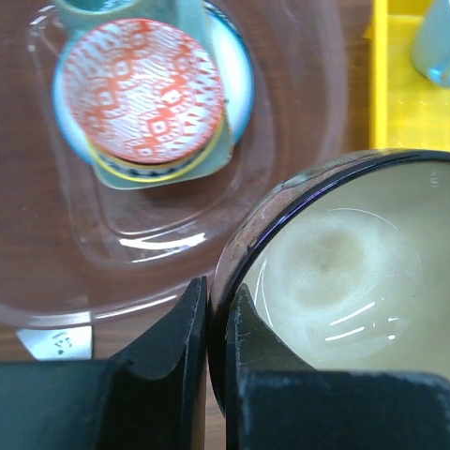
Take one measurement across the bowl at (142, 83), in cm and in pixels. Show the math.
True size ≈ 11.8 cm
Opposite edges: (67, 104), (220, 78)
Apparent size = √((220 − 67)² + (104 − 78)²) = 155 px
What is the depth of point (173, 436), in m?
0.061
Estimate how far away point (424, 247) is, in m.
0.164
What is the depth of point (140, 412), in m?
0.048
